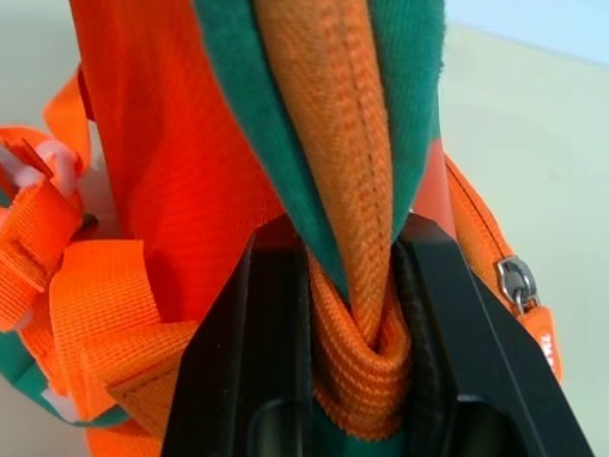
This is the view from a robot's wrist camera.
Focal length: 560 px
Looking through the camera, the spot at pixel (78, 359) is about 0.12 m away.
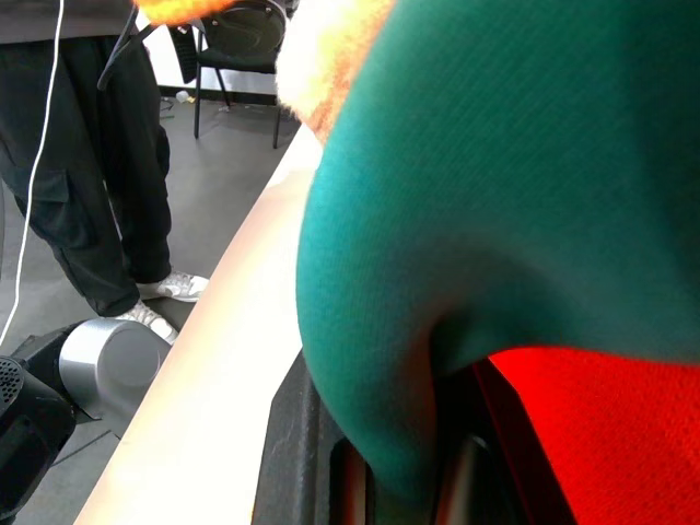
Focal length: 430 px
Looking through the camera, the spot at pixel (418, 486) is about 0.07 m away.
